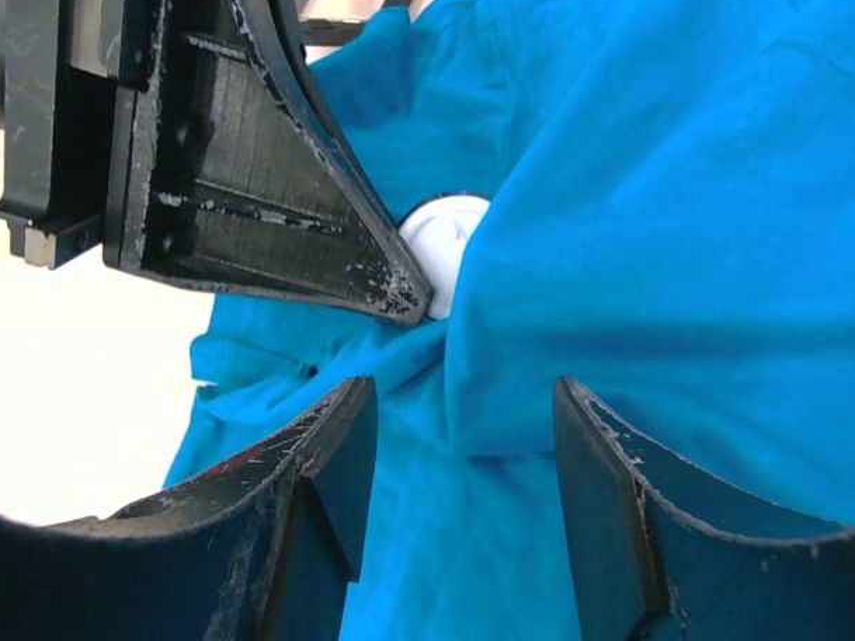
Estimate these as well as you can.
The lateral shift required before the jaws line up with the T-shirt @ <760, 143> is 4.1 inches to the right.
Along the camera's viewing axis, the T-shirt is 8.3 inches out.
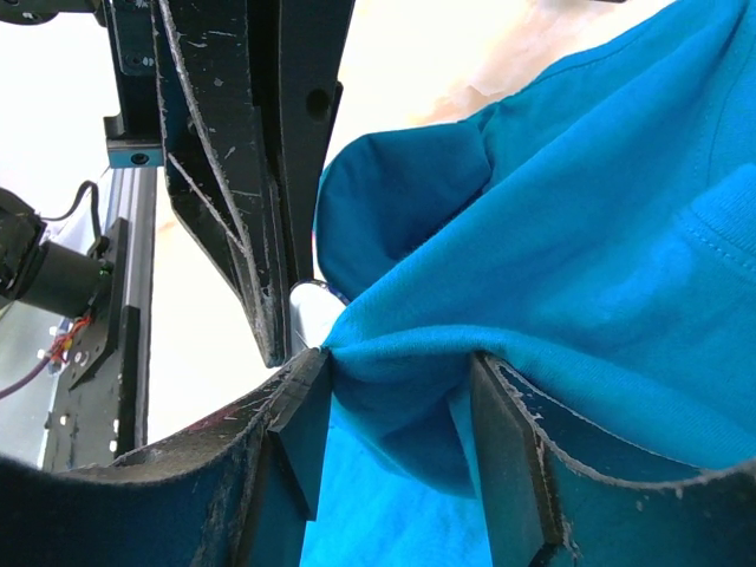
The lateral shift required before the jaws line up with the T-shirt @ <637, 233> is 2.9 inches to the right.
Along the camera's viewing axis, the T-shirt is 6.1 inches out.
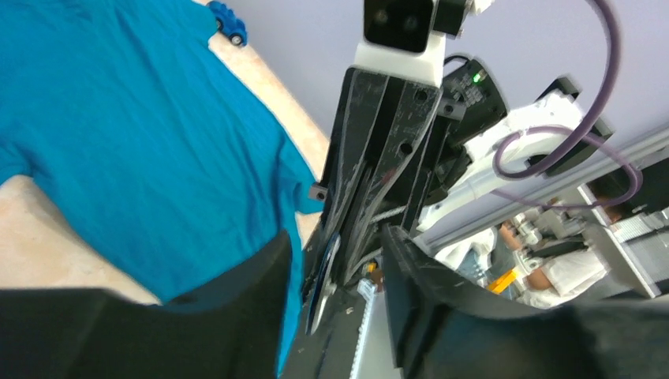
The lateral shift required before the jaws line up with the clothing @ <161, 157> is 8.9 inches to the left.
Along the camera's viewing axis, the clothing @ <161, 157> is 16.9 inches out.
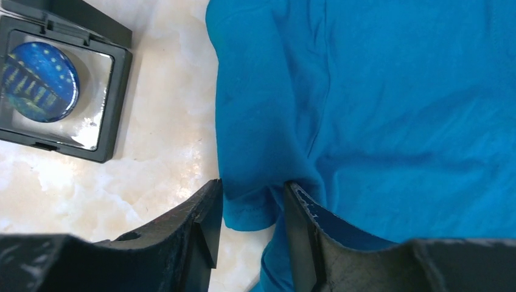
The lateral shift required before the jaws line up with the tiny dark blue round brooch is 4.6 inches to the left.
Along the camera's viewing axis, the tiny dark blue round brooch is 5.6 inches out.
